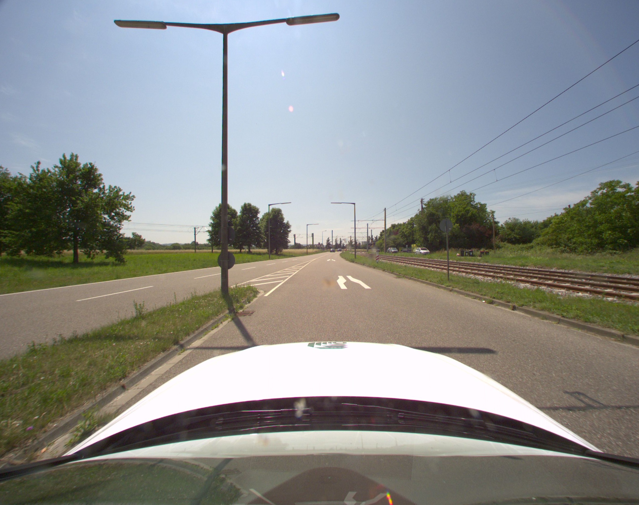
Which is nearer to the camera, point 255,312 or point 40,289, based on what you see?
point 255,312

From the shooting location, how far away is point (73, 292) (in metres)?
8.86

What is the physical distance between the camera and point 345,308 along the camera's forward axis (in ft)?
21.1

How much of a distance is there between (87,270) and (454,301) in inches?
874

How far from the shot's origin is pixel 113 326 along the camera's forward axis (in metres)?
4.43

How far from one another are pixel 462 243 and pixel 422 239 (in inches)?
286

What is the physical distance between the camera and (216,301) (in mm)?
6577

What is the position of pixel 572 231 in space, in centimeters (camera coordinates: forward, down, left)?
(2894, -239, -3013)

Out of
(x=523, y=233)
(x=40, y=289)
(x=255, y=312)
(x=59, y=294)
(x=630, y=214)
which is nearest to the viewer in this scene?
(x=255, y=312)

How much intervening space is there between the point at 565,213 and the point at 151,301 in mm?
44042

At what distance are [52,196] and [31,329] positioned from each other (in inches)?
1022

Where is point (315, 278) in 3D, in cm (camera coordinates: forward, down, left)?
(1367, 153, 48)

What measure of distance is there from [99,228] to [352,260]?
2703cm

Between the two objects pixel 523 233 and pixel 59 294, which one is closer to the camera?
pixel 59 294

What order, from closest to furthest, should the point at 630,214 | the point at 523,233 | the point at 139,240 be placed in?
the point at 630,214
the point at 523,233
the point at 139,240

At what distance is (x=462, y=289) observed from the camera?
27.8 feet

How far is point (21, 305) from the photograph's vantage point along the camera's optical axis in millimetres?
6943

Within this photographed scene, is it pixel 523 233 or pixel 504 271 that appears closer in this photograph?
pixel 504 271

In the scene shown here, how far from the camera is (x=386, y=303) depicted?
6932 millimetres

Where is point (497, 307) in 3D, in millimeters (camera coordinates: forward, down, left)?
(6291, 1467, -4554)

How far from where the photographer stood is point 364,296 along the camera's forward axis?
807 centimetres

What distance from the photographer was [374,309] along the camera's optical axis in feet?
20.6

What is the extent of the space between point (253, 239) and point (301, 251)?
27331 mm
